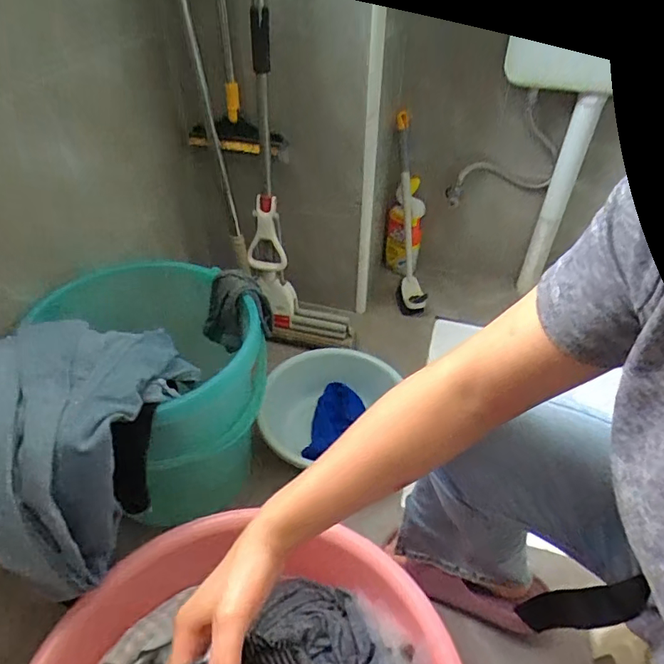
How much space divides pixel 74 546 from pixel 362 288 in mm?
900

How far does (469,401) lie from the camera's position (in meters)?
0.37

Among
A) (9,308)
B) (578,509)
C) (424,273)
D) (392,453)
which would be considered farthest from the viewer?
(424,273)

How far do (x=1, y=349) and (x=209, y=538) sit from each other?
35.3 cm

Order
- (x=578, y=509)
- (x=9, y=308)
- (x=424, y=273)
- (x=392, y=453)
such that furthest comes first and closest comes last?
(x=424, y=273)
(x=9, y=308)
(x=578, y=509)
(x=392, y=453)

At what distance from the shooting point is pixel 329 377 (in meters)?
1.11

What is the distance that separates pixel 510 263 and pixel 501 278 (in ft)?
0.16

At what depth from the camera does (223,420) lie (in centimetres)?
71.5

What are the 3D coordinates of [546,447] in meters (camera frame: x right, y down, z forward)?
(0.200, 0.108, 0.469)

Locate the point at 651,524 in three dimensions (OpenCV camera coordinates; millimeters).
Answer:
(166, 100, 261)

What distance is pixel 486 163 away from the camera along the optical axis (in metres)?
1.31

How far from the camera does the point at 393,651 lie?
2.043ft

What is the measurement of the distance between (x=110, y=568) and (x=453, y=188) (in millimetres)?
1144

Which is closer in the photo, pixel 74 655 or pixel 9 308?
pixel 74 655

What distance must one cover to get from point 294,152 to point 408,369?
60.0cm

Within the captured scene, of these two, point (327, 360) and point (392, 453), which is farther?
point (327, 360)

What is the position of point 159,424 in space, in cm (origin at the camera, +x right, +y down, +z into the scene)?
(-21.2, 11.5, 61.8)

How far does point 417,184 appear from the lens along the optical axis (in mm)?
1336

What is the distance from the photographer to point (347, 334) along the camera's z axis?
1181 mm

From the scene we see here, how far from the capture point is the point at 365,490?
378 mm

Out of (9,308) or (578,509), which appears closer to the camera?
(578,509)

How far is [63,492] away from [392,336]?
36.76 inches

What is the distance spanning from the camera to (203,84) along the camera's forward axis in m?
1.09
